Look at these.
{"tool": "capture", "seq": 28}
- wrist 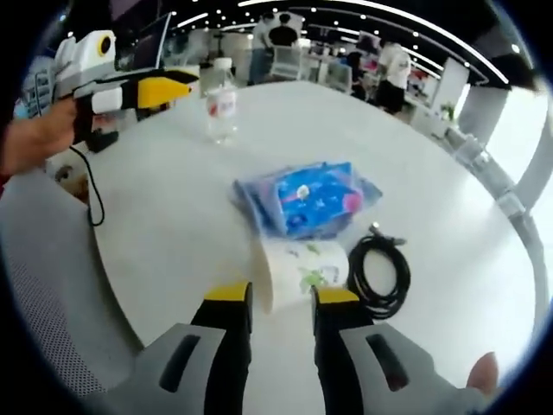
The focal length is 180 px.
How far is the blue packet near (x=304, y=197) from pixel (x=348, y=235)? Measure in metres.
0.083m
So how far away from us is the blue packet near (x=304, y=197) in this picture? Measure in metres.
0.234m
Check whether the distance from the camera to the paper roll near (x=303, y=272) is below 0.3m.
Yes
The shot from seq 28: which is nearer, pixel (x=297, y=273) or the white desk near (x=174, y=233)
Pixel (x=297, y=273)
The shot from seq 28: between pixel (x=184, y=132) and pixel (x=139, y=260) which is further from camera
Pixel (x=184, y=132)
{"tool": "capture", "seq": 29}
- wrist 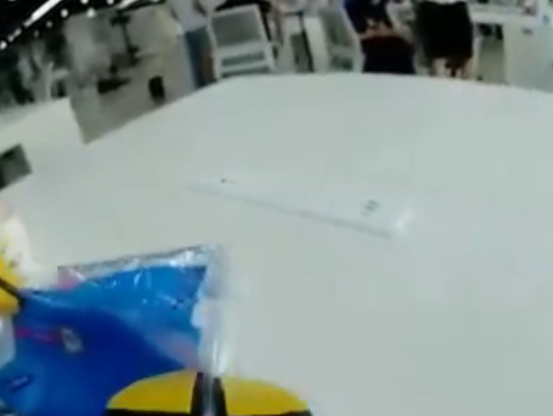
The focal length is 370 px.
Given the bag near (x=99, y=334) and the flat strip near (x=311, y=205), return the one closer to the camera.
The bag
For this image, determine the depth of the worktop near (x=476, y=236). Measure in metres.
0.300m
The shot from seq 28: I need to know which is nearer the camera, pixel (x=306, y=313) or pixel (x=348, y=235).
Pixel (x=306, y=313)
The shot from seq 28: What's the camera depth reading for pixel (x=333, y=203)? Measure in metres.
0.241m
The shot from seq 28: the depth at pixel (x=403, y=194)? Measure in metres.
0.324m
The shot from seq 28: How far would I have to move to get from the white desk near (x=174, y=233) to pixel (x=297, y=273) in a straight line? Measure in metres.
0.168m
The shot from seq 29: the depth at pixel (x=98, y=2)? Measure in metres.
4.338m
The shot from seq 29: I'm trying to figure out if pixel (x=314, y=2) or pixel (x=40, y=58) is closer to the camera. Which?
Pixel (x=314, y=2)
